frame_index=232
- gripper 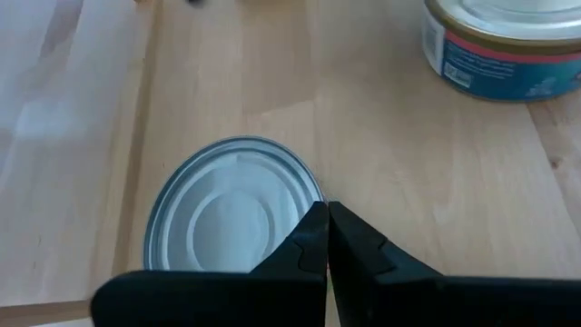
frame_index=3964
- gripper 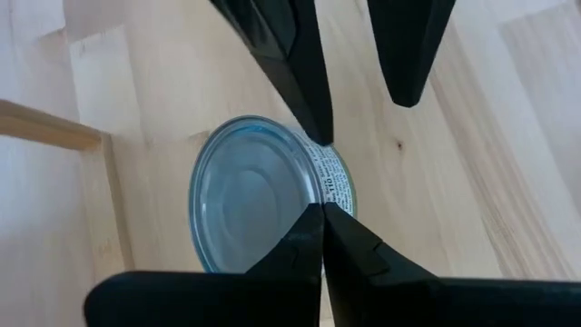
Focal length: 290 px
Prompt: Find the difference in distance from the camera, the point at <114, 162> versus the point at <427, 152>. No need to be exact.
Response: 0.03 m

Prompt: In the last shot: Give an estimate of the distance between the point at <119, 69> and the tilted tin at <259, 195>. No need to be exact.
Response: 0.16 m

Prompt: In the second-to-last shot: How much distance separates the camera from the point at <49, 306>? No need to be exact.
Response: 0.18 m

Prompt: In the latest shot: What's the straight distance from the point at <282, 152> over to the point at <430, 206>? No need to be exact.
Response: 0.10 m

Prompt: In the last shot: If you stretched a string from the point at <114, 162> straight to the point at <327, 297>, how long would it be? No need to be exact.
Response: 0.16 m

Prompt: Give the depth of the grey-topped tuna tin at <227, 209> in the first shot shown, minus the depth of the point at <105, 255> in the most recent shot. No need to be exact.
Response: -0.06 m

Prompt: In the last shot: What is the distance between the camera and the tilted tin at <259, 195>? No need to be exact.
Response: 0.13 m

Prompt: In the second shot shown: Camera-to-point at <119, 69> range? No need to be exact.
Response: 0.21 m

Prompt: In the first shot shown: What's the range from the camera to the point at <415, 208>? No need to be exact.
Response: 0.13 m

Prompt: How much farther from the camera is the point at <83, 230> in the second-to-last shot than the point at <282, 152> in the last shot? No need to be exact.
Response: 0.07 m

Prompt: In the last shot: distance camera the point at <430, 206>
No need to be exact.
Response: 0.17 m

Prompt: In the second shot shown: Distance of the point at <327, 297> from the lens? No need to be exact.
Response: 0.17 m

